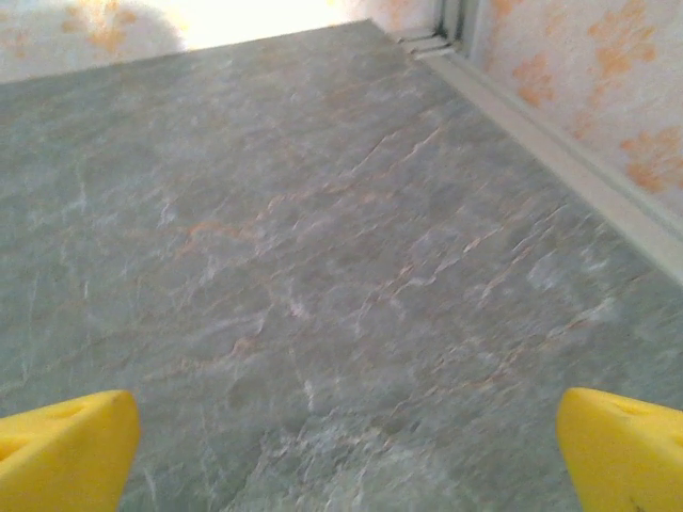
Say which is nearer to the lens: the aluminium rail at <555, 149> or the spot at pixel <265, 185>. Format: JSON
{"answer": "spot at pixel <265, 185>"}

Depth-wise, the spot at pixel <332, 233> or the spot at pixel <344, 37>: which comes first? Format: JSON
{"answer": "spot at pixel <332, 233>"}

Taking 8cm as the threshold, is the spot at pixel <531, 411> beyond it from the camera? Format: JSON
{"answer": true}

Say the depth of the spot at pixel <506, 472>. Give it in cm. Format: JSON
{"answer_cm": 14.2}

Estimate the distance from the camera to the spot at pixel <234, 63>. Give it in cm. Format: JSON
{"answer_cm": 37.8}

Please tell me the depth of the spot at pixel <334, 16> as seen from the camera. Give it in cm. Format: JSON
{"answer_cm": 42.9}

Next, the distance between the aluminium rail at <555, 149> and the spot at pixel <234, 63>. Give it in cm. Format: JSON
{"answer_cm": 28.2}

